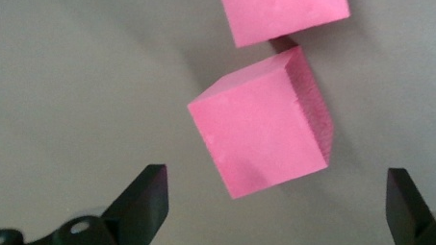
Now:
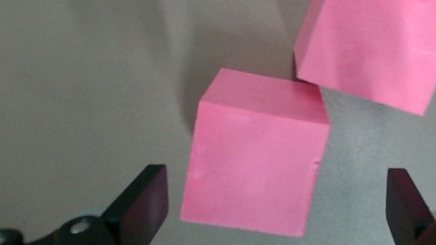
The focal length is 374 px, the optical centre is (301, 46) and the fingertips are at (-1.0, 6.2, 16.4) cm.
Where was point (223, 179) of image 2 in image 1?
[240, 152]
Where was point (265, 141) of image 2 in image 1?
[247, 108]
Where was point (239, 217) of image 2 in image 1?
[270, 175]
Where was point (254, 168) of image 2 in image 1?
[255, 132]
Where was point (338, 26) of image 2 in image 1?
out of view
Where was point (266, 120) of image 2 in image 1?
[237, 92]
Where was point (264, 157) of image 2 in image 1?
[255, 120]
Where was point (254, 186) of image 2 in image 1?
[264, 146]
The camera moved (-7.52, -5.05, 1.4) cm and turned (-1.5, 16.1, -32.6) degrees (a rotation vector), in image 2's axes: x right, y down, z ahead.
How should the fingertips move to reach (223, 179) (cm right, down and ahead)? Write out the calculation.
In image 1: (240, 152)
Lens distortion: small
Without the rotation = (240, 152) rotated by (1.5, -16.1, 32.6) degrees = (78, 67)
Shift in x = 78 - 223 = -145 px
Pixels from centre = 78 - 301 = -223 px
Depth = (focal length · move right - pixels from centre · move ahead) / shift = (374 · (-7.52) - (-223) · 1.4) / (-145) = (-2812.48 - (-312.2)) / (-145) = -2500.28 / (-145) = 17.2 cm
Right of the camera = (x - centre x) · depth / focal length = (223 - 301) · 17.2 / 374 = -3.6 cm
Down from the camera = (y - centre y) · depth / focal length = (179 - 46) · 17.2 / 374 = 6.1 cm
From the fingertips = (right, down, depth) - fingertips = (-3.6, 6.1, 17.2) - (-1.0, 6.2, 16.4) = (-2.6, -0.1, 0.8) cm
Is that point where the fingertips would close? maybe
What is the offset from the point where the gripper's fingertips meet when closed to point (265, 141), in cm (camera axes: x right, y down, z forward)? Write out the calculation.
In image 1: (247, 108)
Lens distortion: small
Without the rotation = (247, 108) rotated by (1.5, -16.1, 32.6) degrees = (113, 30)
Shift in x = 113 - 265 = -152 px
Pixels from centre = 113 - 301 = -188 px
Depth = (focal length · move right - pixels from centre · move ahead) / shift = (374 · (-7.52) - (-188) · 1.4) / (-152) = (-2812.48 - (-263.2)) / (-152) = -2549.28 / (-152) = 16.8 cm
Right of the camera = (x - centre x) · depth / focal length = (265 - 301) · 16.8 / 374 = -1.6 cm
Down from the camera = (y - centre y) · depth / focal length = (141 - 46) · 16.8 / 374 = 4.3 cm
From the fingertips = (right, down, depth) - fingertips = (-1.6, 4.3, 16.8) - (-1.0, 6.2, 16.4) = (-0.6, -1.9, 0.4) cm
Is that point where the fingertips would close? no
